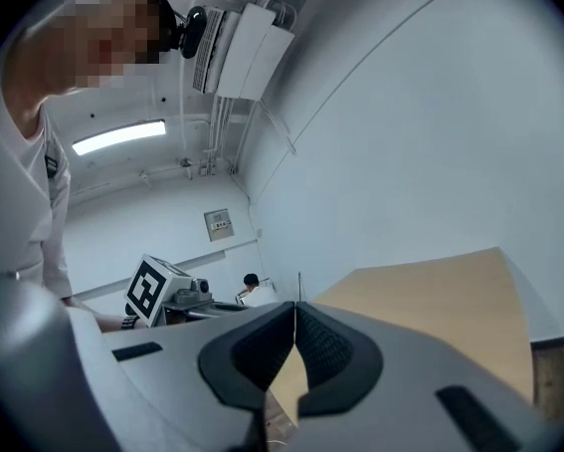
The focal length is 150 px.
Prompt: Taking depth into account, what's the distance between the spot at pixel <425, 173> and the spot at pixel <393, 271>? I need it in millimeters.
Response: 602 mm

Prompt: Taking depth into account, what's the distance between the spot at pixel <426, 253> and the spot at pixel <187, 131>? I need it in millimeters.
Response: 3021 mm

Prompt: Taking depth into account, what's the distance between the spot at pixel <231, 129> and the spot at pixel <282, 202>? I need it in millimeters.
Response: 1430 mm

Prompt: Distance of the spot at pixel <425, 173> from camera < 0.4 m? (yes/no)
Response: no

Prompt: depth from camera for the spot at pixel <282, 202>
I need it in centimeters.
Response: 187.2 cm

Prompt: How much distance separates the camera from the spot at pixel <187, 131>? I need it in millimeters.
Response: 1881 mm

